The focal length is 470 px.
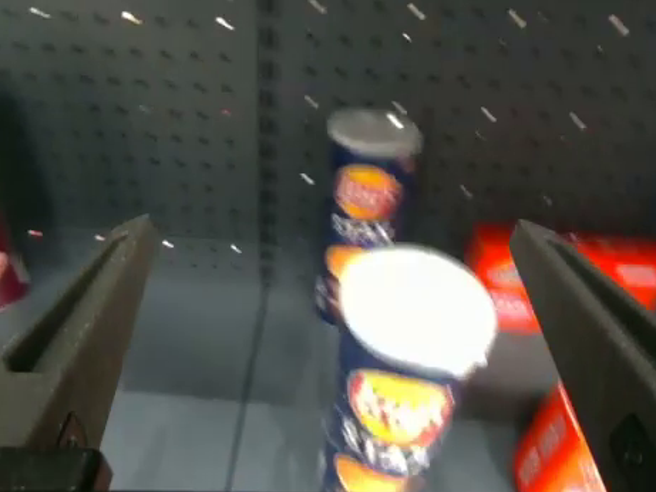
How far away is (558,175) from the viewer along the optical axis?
423 mm

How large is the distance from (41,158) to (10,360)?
1.375 ft

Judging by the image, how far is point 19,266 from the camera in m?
0.447

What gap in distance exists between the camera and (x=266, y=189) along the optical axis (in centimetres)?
43.4

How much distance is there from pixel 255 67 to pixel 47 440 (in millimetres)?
345

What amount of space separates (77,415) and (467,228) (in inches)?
16.79

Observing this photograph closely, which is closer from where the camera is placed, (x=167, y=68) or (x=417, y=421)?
(x=417, y=421)

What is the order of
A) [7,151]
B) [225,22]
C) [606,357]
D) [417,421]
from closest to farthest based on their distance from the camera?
[606,357]
[417,421]
[225,22]
[7,151]

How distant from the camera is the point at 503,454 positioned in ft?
1.244

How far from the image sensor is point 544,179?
1.397 ft

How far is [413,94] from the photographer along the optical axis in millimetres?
379

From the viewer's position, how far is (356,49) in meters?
0.358

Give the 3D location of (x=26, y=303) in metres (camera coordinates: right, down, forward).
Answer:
(-0.306, 0.058, 0.452)

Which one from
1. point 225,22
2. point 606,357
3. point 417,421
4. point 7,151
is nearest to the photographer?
point 606,357

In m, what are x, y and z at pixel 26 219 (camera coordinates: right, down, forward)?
(-0.311, -0.027, 0.460)

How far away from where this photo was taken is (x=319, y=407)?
1.300ft

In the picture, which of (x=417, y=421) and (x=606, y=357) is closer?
(x=606, y=357)

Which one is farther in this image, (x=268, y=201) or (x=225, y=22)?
(x=268, y=201)

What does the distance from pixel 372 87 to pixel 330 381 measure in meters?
0.255

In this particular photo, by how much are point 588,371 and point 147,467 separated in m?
0.343

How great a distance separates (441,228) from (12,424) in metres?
0.429

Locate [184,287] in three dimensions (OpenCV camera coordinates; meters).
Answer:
(-0.155, 0.045, 0.492)

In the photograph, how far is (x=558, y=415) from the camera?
32.2 centimetres
